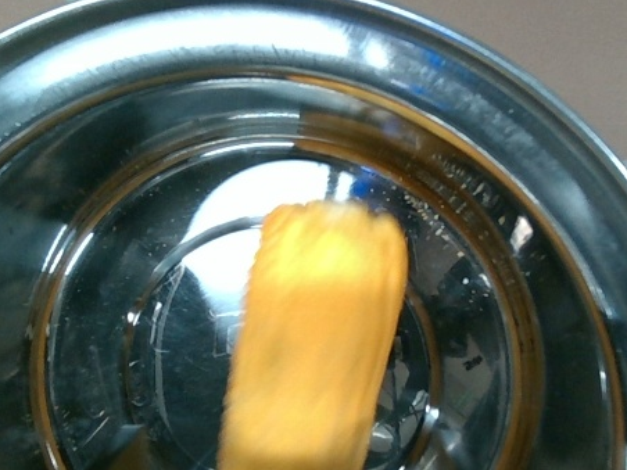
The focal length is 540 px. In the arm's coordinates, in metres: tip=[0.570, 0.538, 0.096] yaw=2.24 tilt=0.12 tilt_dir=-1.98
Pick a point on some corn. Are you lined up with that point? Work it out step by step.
Corn: at (307, 390)
Going straight down, the gripper lands at: (295, 447)
Gap right in the picture: about 0.005 m
Gap up in the picture: about 0.019 m
Picture right, in the arm's axes = (cos(yaw), sin(yaw)) = (cos(2.24), sin(2.24)) = (-0.620, 0.784)
Picture up, in the arm's axes = (-sin(yaw), cos(yaw)) = (-0.784, -0.620)
Move = gap right * picture right + gap up * picture up = 0.005 * (-0.620, 0.784) + 0.019 * (-0.784, -0.620) = (-0.018, -0.008) m
Target = tip + move = (0.570, 0.538) + (-0.018, -0.008) = (0.552, 0.530) m
Length of the move = sqrt((-0.018)^2 + (-0.008)^2) = 0.01970 m
Lined up (within 0.02 m)? 0.01970 < 0.02, so yes
